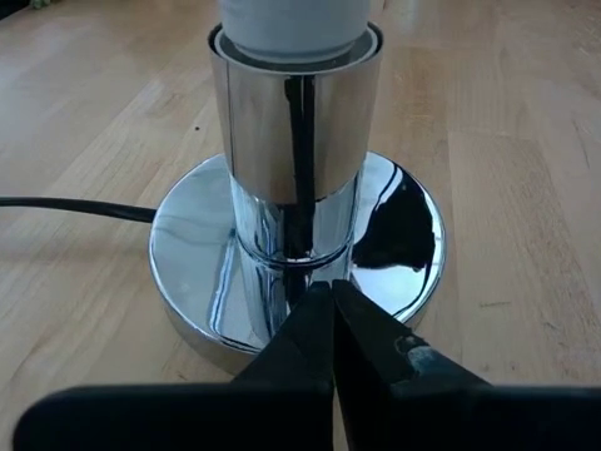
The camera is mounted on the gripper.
(1) If I'm looking through this camera, how far away is point (127, 44)?
1. 0.154 meters
2. 0.290 meters
Solution: 2
(2) Does point (239, 54) sit beyond the 0.1 meters mark from the camera?
1. No
2. Yes
Solution: 1
(3) Tell me the distance from the camera to point (587, 233).
1. 0.103 meters
2. 0.162 meters
3. 0.066 meters
Solution: 2
(4) Please identify which of point (11, 143) and point (408, 278) is nearest the camera.
1. point (408, 278)
2. point (11, 143)
Solution: 1
(5) Tell which is farther away: point (79, 203) or point (56, 45).
1. point (56, 45)
2. point (79, 203)
Solution: 1
(6) What distance separates point (11, 143) from point (56, 45)?
1. 0.063 meters
2. 0.174 meters
3. 0.124 meters
4. 0.088 meters
Solution: 3
